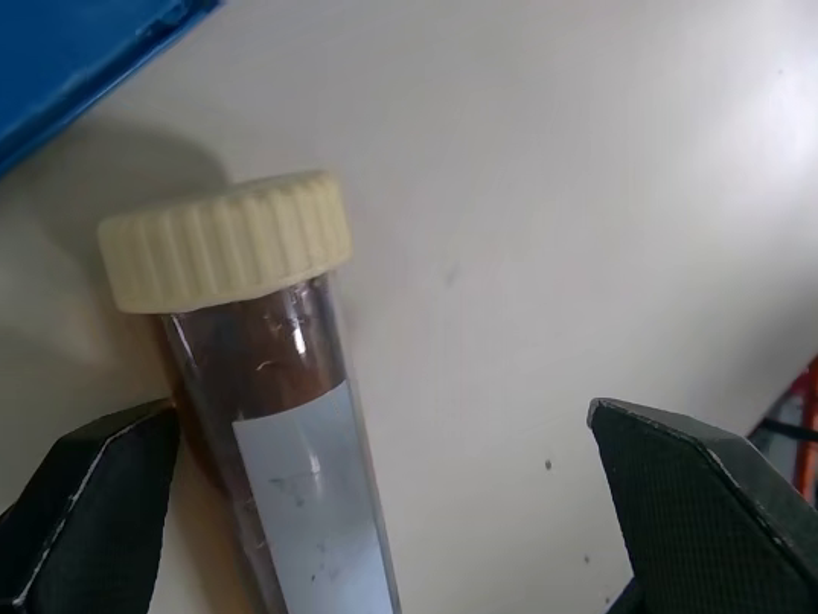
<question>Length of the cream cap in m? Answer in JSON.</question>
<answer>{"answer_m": 0.035}</answer>
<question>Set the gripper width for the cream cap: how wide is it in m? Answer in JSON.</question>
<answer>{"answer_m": 0.015}</answer>
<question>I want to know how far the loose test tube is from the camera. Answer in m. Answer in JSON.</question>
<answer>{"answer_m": 0.093}</answer>
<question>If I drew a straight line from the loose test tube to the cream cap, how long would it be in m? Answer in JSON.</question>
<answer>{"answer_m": 0.041}</answer>
